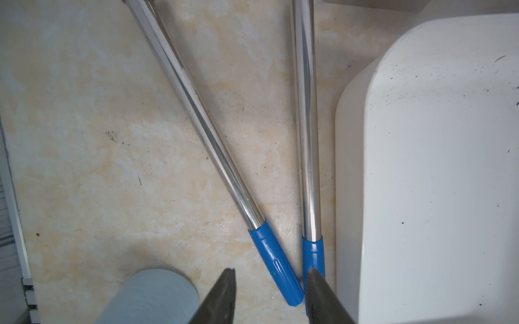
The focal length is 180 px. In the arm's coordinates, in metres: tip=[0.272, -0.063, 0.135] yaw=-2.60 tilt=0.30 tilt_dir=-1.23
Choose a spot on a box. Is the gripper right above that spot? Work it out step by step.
Box: at (435, 168)
Where the gripper would land: (256, 192)
Offset right in the picture ≈ 0.211 m
Offset up in the picture ≈ 0.028 m
Picture right, in the arm's axes = (cos(yaw), sin(yaw)) = (cos(-2.60), sin(-2.60)) = (-0.857, -0.516)
Picture up, in the arm's axes = (-sin(yaw), cos(yaw)) = (0.516, -0.857)
Move = offset right × picture right + offset up × picture up = 0.211 × (-0.857, -0.516) + 0.028 × (0.516, -0.857) = (-0.166, -0.133) m
New position = tip + move = (0.272, -0.063) + (-0.166, -0.133) = (0.106, -0.196) m
Distance to move = √((-0.166)² + (-0.133)²) = 0.213 m
Lined up (within 0.02 m)? 0.213 ≥ 0.02, so no
